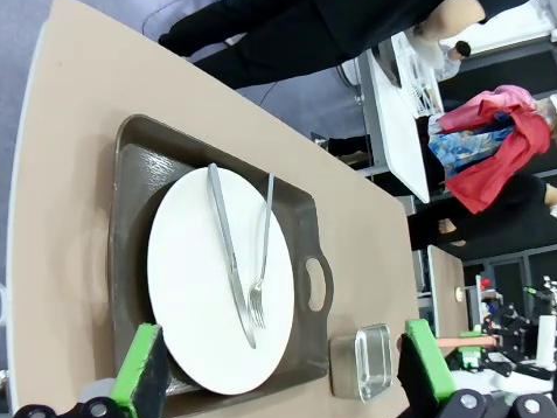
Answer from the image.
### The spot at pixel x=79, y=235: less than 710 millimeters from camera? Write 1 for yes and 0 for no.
1

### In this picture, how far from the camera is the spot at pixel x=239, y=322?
The spot at pixel x=239, y=322 sits about 19.0 inches away.

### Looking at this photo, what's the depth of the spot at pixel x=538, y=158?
I'd estimate 159.3 inches.

